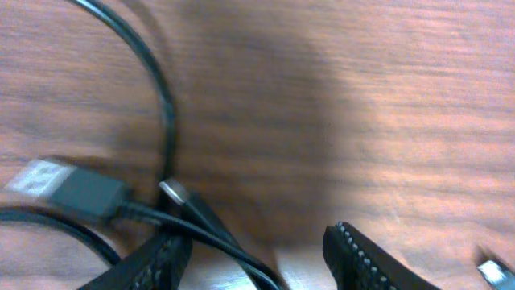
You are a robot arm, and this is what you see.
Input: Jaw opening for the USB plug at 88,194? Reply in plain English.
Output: The USB plug at 88,194 is approximately 1.6 centimeters in width.
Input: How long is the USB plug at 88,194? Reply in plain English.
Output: End to end, the USB plug at 88,194 spans about 3.5 centimeters.
